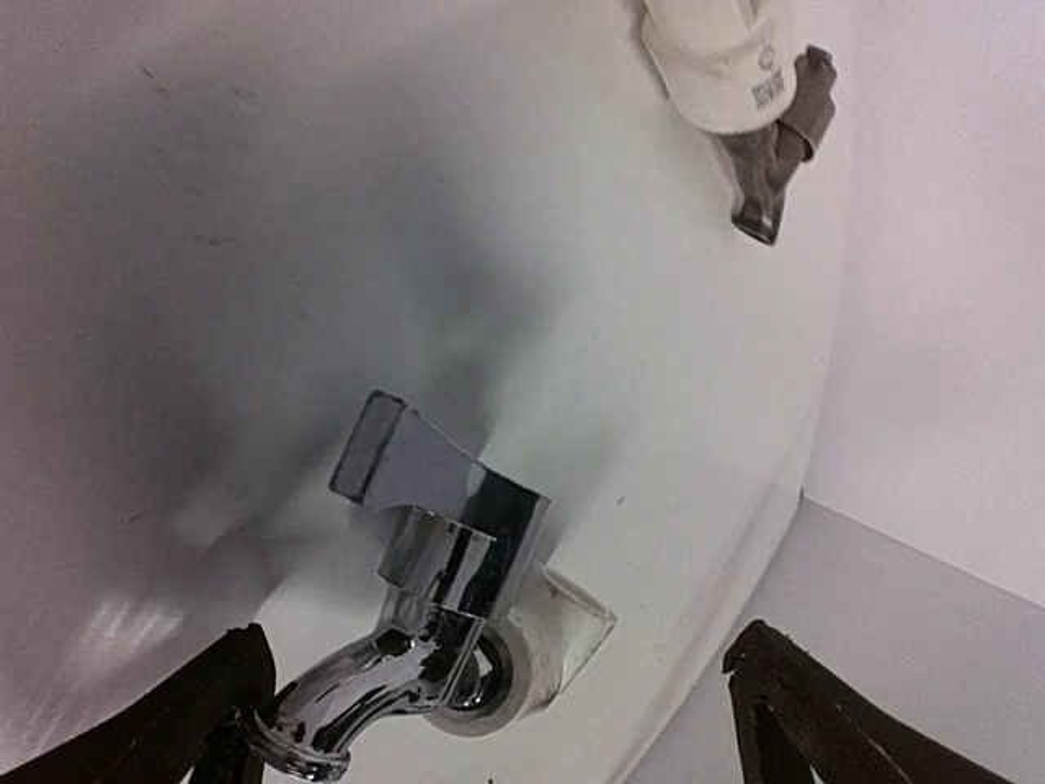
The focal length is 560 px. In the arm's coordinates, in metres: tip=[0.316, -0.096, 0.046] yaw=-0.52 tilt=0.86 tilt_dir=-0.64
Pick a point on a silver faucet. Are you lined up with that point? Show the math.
Silver faucet: pixel (459, 554)
Going straight down, the gripper lands at: (433, 605)
Gap right in the picture ≈ 0.009 m
Gap up in the picture ≈ 0.006 m
Picture right, in the arm's axes = (cos(yaw), sin(yaw)) = (cos(-0.52), sin(-0.52)) = (0.868, -0.497)
Picture up, in the arm's axes = (-sin(yaw), cos(yaw)) = (0.497, 0.868)
Move = gap right · picture right + gap up · picture up = 0.009 · (0.868, -0.497) + 0.006 · (0.497, 0.868) = (0.011, 0.001) m
Goal = tip + move = (0.316, -0.096) + (0.011, 0.001) = (0.327, -0.095) m
Distance to move = √(0.011² + 0.001²) = 0.011 m
Lined up (within 0.02 m)? 0.011 < 0.02, so yes
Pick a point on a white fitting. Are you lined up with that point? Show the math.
White fitting: pixel (724, 53)
Going straight down, the gripper lands at: (433, 605)
Gap right in the picture ≈ 0.096 m
Gap up in the picture ≈ 0.104 m
Picture right, in the arm's axes = (cos(yaw), sin(yaw)) = (cos(-0.52), sin(-0.52)) = (0.868, -0.497)
Picture up, in the arm's axes = (-sin(yaw), cos(yaw)) = (0.497, 0.868)
Move = gap right · picture right + gap up · picture up = 0.096 · (0.868, -0.497) + 0.104 · (0.497, 0.868) = (0.135, 0.043) m
Goal = tip + move = (0.316, -0.096) + (0.135, 0.043) = (0.451, -0.053) m
Distance to move = √(0.135² + 0.043²) = 0.142 m
Lined up (within 0.02 m)? 0.142 ≥ 0.02, so no
